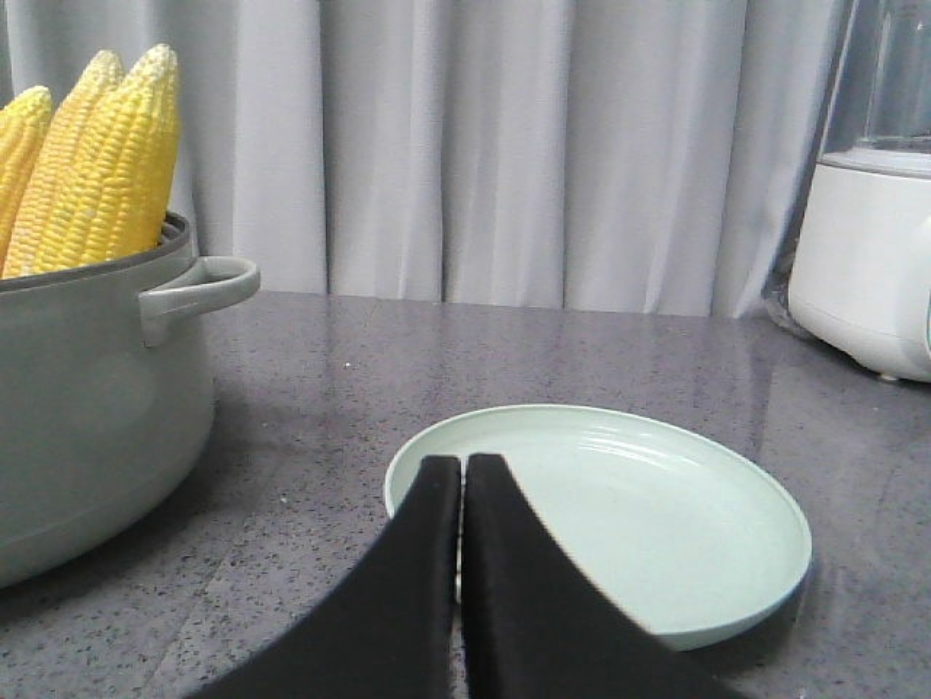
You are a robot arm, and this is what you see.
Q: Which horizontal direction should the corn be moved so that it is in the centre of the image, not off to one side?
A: Right
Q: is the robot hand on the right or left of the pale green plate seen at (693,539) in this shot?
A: Left
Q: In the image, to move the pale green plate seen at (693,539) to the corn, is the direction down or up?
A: Up
